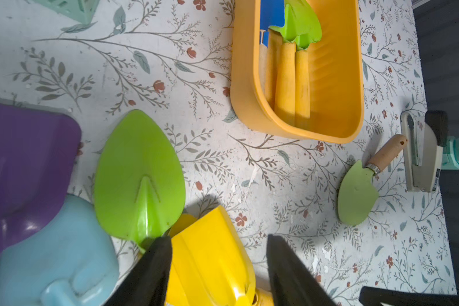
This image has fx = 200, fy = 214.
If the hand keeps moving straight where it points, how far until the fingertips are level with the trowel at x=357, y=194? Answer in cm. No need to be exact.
Approximately 17 cm
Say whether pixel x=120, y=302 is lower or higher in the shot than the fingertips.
Lower
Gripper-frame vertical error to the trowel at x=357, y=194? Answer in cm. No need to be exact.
Down: 12 cm
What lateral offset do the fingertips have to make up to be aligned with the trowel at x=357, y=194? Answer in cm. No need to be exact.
Right: 22 cm
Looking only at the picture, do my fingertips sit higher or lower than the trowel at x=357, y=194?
Lower
